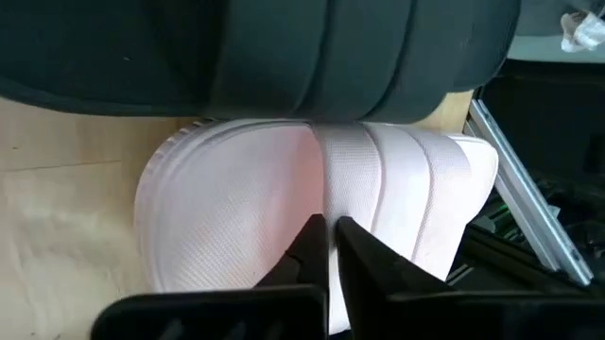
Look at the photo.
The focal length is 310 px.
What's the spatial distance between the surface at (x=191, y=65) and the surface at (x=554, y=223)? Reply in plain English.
approx 26.7 centimeters

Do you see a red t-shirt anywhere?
No.

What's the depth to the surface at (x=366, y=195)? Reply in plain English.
Roughly 11.2 centimeters from the viewpoint.

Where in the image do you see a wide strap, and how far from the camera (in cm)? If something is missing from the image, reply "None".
(x=397, y=179), 12.0 centimeters

